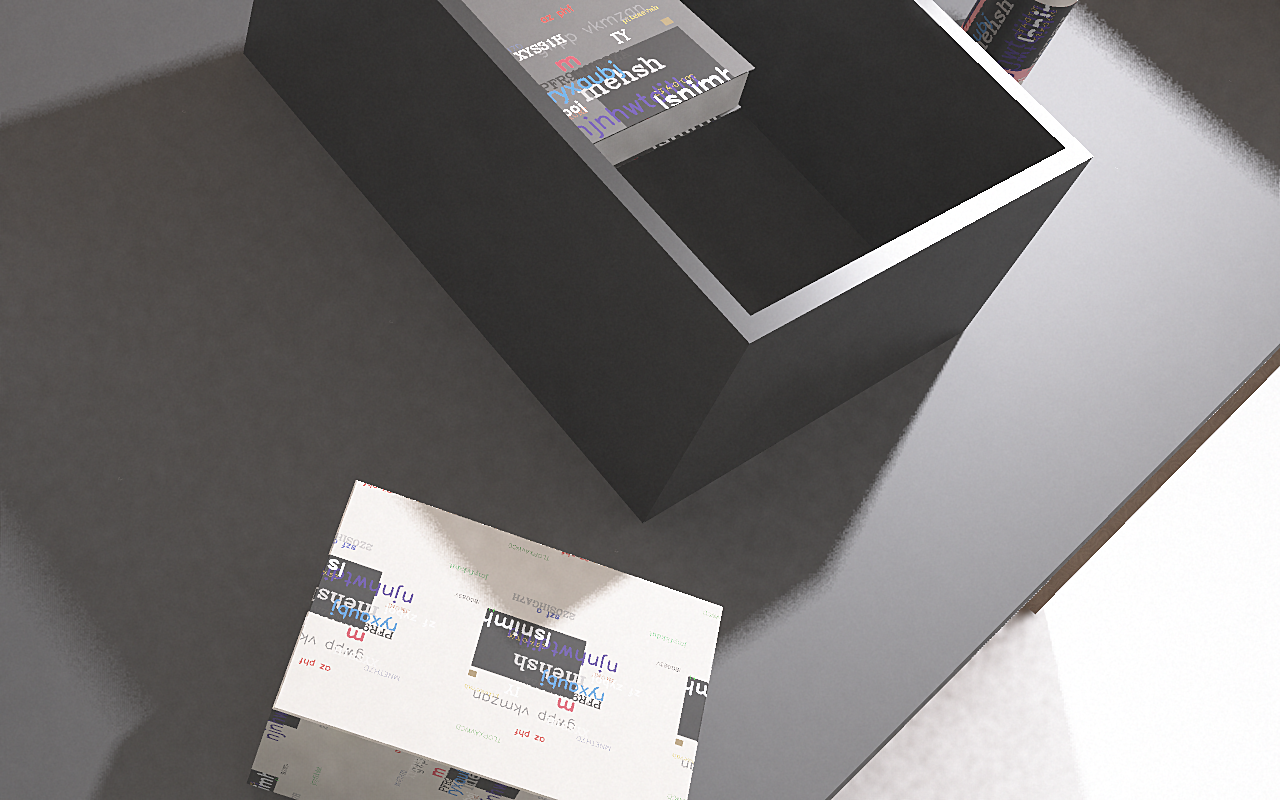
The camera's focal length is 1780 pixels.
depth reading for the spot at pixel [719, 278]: 1.136 m.
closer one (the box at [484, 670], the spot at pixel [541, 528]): The box at [484, 670].
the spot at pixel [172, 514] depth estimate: 0.918 m.
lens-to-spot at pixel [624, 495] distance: 1.011 m.
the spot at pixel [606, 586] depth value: 0.877 m.
